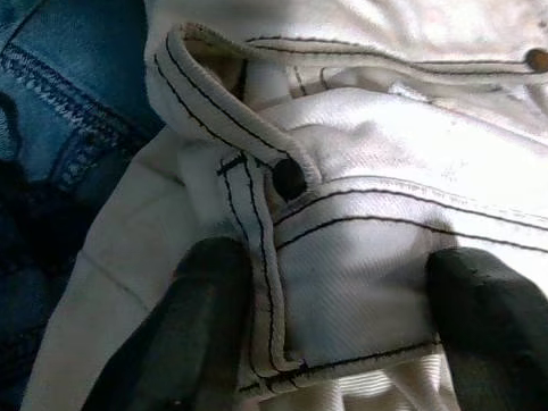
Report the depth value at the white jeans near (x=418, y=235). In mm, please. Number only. 94
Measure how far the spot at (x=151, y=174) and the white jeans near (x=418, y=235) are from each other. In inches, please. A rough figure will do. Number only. 3
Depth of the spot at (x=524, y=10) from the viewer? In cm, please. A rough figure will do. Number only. 14
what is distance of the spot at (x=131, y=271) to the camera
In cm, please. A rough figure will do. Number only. 12
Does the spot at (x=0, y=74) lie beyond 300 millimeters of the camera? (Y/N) N
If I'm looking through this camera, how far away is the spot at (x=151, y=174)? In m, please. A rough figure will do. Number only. 0.13
